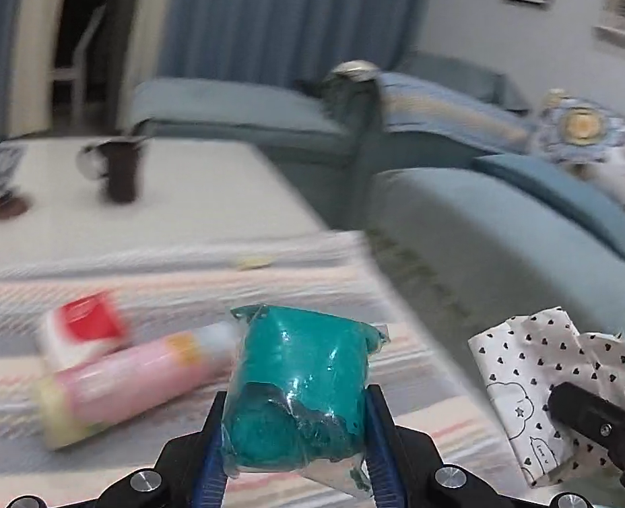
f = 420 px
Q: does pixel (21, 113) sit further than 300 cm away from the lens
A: No
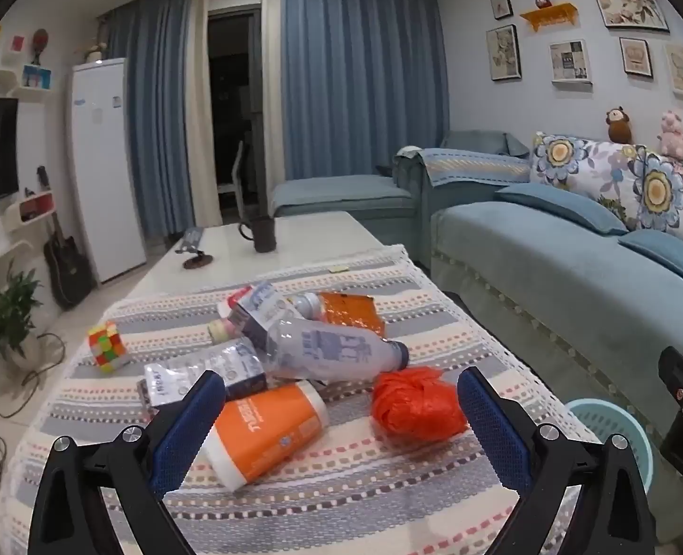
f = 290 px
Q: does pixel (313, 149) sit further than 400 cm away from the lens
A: No
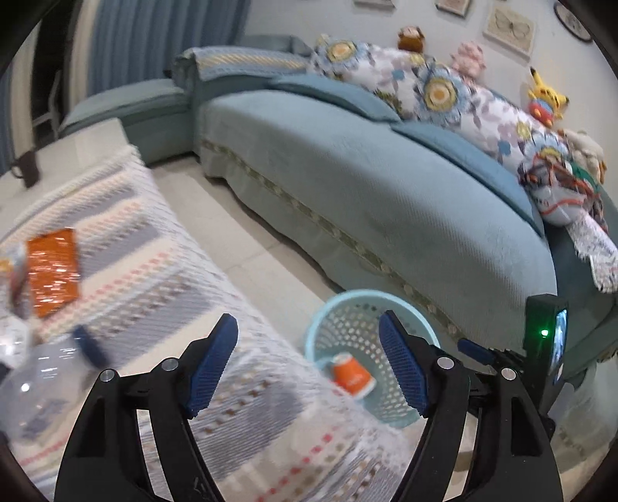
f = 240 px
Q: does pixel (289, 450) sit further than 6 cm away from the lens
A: Yes
